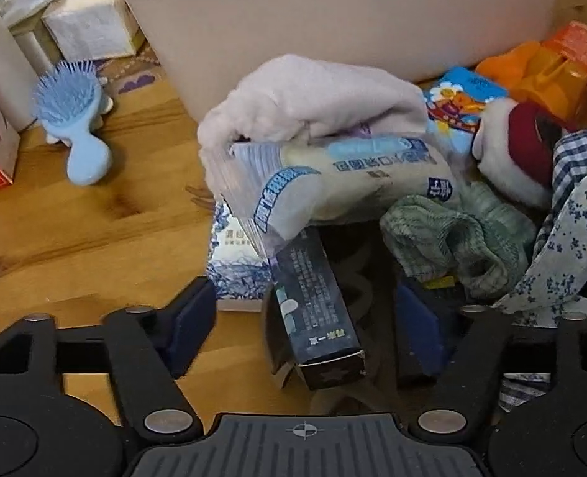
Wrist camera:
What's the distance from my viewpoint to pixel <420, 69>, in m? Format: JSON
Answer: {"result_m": 0.273}
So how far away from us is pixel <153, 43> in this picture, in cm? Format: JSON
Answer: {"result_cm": 23.1}
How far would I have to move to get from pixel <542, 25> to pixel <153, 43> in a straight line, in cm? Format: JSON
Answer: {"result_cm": 25.6}
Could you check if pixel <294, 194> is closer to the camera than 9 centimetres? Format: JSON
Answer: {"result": false}
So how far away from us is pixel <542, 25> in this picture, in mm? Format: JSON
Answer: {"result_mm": 262}
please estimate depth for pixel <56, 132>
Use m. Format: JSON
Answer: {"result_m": 0.310}
